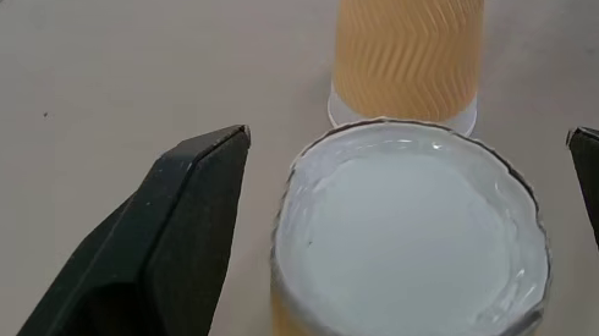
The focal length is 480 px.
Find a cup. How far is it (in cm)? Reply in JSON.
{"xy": [410, 258], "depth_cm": 7.9}
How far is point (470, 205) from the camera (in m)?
0.084
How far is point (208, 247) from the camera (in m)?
0.079
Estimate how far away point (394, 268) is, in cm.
7.7
